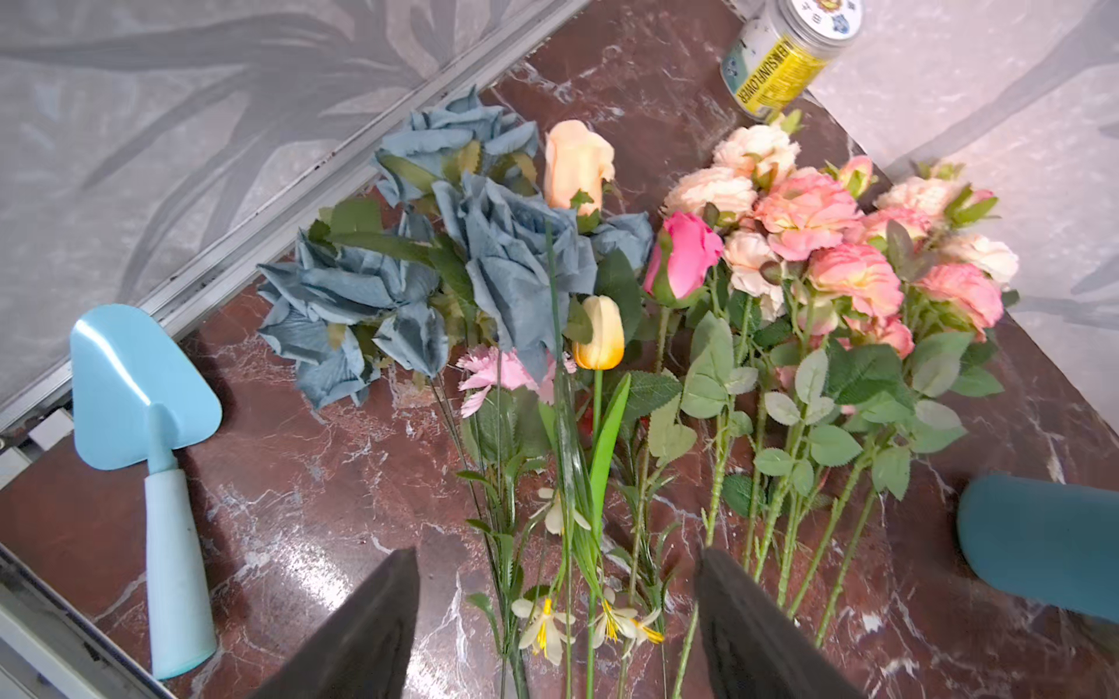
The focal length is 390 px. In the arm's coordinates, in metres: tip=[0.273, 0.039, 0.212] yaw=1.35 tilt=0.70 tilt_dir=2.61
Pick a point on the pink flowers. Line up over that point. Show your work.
Pink flowers: at (848, 369)
Where the gripper would land: (496, 484)
Gap right in the image ≈ 0.269 m
Gap up in the image ≈ 0.072 m
Image right, in the arm's axes = (cos(yaw), sin(yaw)) = (cos(1.35), sin(1.35)) = (0.219, 0.976)
Image up, in the arm's axes = (-sin(yaw), cos(yaw)) = (-0.976, 0.219)
Move = gap right · image right + gap up · image up = 0.269 · (0.219, 0.976) + 0.072 · (-0.976, 0.219) = (-0.011, 0.278) m
Target = tip + move = (0.273, 0.039) + (-0.011, 0.278) = (0.262, 0.317) m
Distance to move = √((-0.011)² + 0.278²) = 0.278 m
Lined up to begin with (within 0.02 m)? 0.278 ≥ 0.02, so no
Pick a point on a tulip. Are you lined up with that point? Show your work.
Tulip: at (596, 332)
Where the gripper would land: (496, 484)
Gap right in the image ≈ 0.057 m
Gap up in the image ≈ 0.085 m
Image right, in the arm's axes = (cos(yaw), sin(yaw)) = (cos(1.35), sin(1.35)) = (0.219, 0.976)
Image up, in the arm's axes = (-sin(yaw), cos(yaw)) = (-0.976, 0.219)
Move = gap right · image right + gap up · image up = 0.057 · (0.219, 0.976) + 0.085 · (-0.976, 0.219) = (-0.070, 0.074) m
Target = tip + move = (0.273, 0.039) + (-0.070, 0.074) = (0.203, 0.113) m
Distance to move = √((-0.070)² + 0.074²) = 0.102 m
Lined up (within 0.02 m)? 0.102 ≥ 0.02, so no
